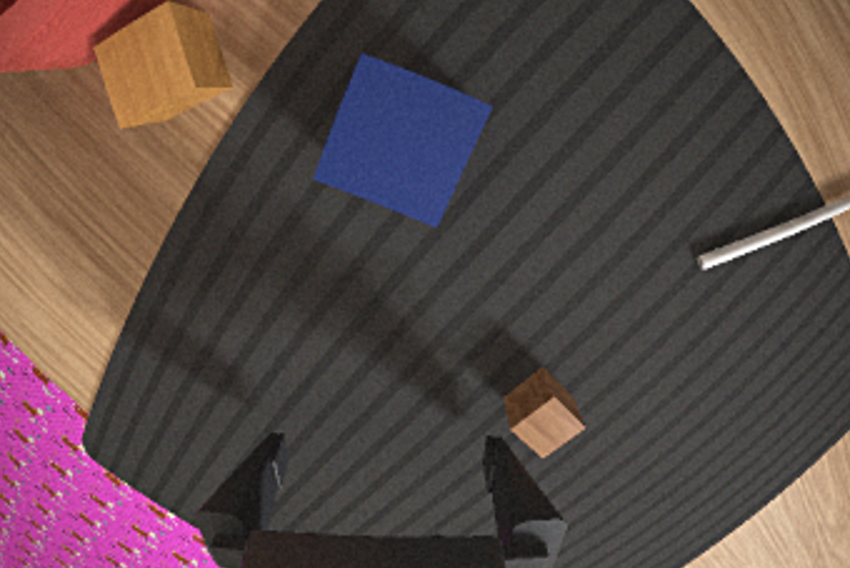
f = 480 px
**How much lateral travel brings the tool tip in line with the cube at (543,414)?**
right by 0.055 m

**Find how much the cube at (543,414) is above or below the end effector axis, per the wrist camera.**
up by 0.021 m

**What is the block at (401,141)'s position relative to the fingertips, in the tool frame?**
right by 0.008 m, up by 0.109 m, back by 0.017 m

**What's the depth of the cube at (543,414) in this frame?**
0.159 m

